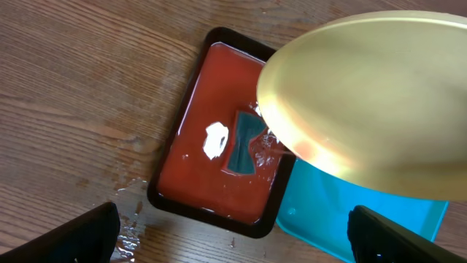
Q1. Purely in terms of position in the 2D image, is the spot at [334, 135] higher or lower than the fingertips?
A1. higher

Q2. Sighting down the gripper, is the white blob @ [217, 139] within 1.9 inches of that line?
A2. no

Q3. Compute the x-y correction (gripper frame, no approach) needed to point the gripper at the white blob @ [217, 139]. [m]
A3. 0.027 to the left and 0.098 down

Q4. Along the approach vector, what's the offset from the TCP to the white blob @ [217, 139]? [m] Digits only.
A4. 0.252

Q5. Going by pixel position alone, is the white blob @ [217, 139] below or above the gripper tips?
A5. above

